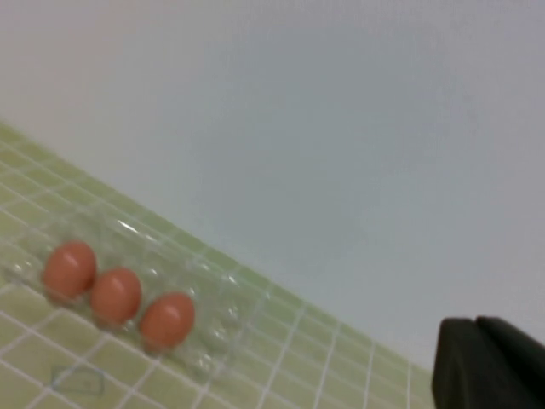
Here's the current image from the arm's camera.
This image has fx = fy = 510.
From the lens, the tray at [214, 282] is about 575 millimetres away.
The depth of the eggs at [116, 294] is 419 millimetres.
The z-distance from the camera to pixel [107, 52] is 637 millimetres.
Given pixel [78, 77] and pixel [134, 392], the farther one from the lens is pixel [78, 77].
